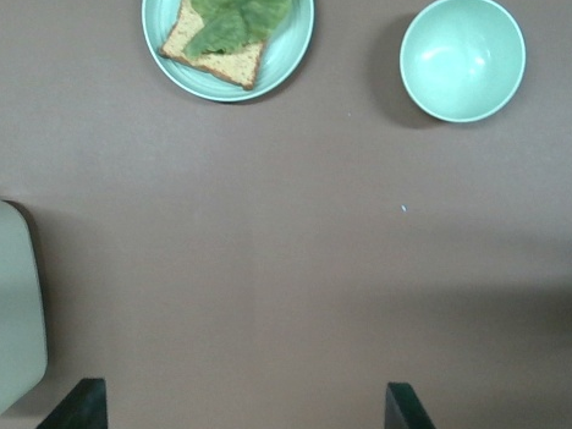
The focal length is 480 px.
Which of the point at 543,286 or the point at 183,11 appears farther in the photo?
the point at 543,286

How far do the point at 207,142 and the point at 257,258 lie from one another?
6.15 inches

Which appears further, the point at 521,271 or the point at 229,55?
the point at 521,271

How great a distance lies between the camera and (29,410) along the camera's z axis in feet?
2.013

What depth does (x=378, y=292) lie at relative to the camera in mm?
595

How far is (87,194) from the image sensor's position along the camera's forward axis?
1.932 feet

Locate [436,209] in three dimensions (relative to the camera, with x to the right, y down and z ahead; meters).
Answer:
(0.185, -0.006, 0.586)

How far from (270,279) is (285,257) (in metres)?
0.034

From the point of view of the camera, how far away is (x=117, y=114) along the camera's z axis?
0.580 m

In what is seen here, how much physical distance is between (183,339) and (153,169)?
0.220m

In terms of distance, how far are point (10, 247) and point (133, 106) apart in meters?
0.219

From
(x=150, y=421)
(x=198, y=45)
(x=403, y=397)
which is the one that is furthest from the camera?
(x=150, y=421)

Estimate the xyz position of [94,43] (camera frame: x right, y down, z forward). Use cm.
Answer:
(-23.2, -20.7, 57.3)

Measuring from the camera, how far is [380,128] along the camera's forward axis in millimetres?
579

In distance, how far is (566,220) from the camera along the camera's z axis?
58.5 centimetres

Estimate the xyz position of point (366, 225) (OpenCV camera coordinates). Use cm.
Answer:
(9.9, 1.4, 58.9)

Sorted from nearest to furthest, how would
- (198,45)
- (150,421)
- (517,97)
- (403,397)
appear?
(403,397) < (198,45) < (517,97) < (150,421)

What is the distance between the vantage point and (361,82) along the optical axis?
1.883 feet

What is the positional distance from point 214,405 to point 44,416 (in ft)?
0.755

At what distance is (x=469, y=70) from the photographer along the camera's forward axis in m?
0.561

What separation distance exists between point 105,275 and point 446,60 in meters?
0.493

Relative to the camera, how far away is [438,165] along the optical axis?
1.908 feet

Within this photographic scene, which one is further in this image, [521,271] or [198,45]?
[521,271]
